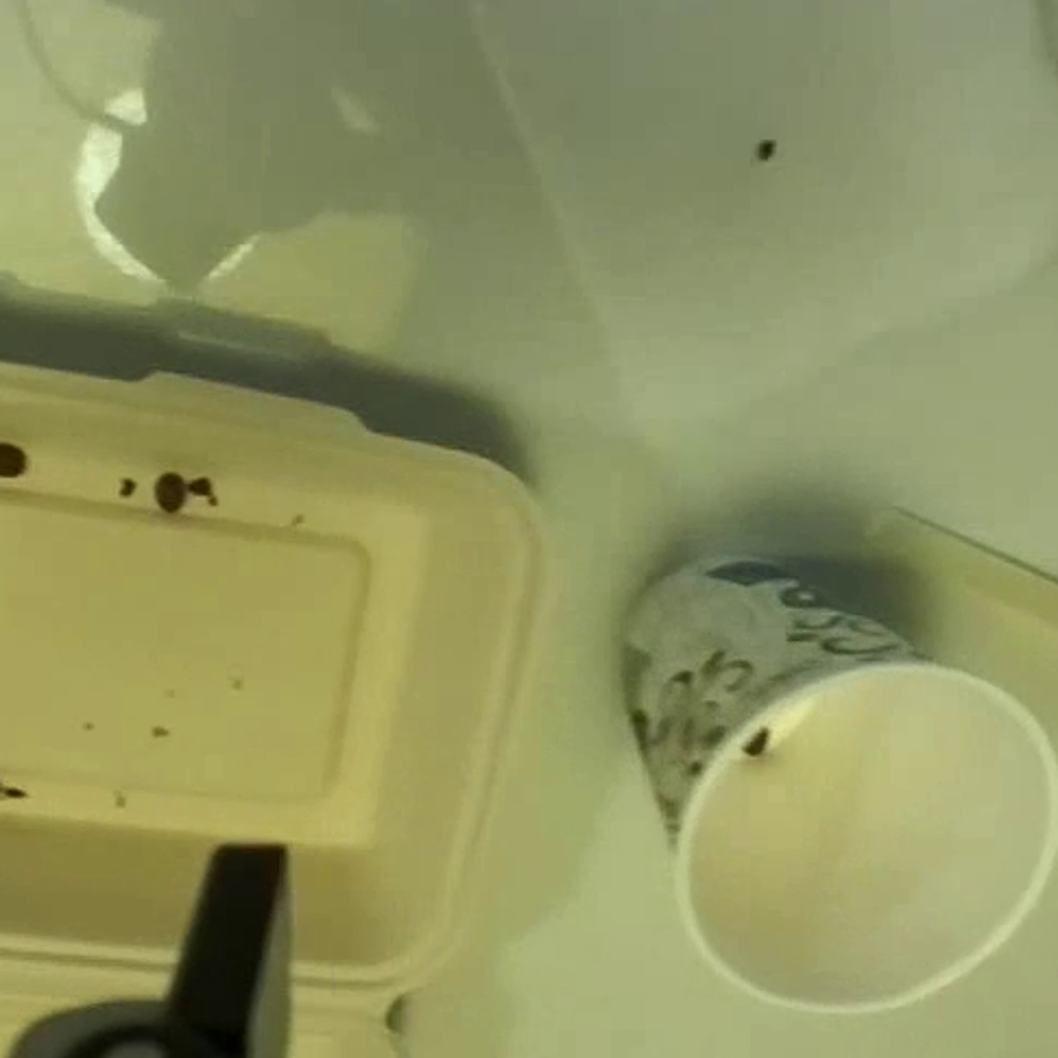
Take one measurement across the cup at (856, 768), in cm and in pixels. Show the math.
Real span ~ 8.3 cm
Edge pixels: (664, 818), (1036, 723)
Span in pixels = sqrt((1036 - 664)**2 + (818 - 723)**2) = 384 px
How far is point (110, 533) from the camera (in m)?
0.412
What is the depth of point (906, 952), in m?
0.379
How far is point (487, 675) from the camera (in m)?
0.407
